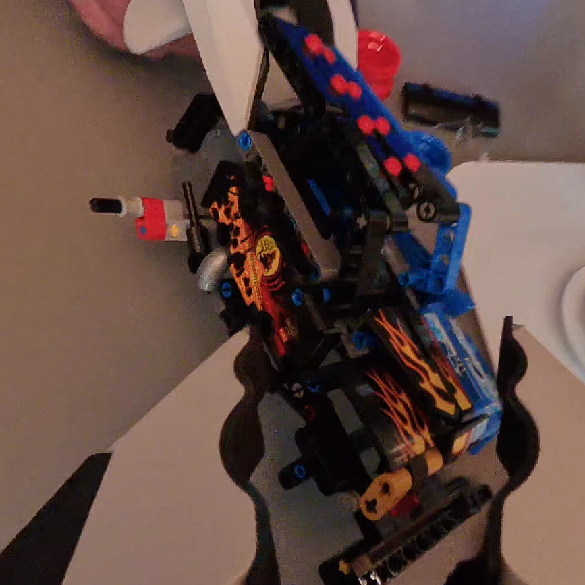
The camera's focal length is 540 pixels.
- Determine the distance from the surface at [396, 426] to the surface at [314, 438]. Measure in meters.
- Somewhere around 0.030 meters.
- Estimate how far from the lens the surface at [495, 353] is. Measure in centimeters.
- 24.2 centimeters, roughly.
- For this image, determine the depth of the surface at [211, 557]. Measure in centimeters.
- Maybe 7.0 centimeters.
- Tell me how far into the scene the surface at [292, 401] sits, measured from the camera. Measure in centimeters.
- Estimated at 16.9 centimeters.
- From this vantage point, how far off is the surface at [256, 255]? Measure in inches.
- It's about 6.6 inches away.
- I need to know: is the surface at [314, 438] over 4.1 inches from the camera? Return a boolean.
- True
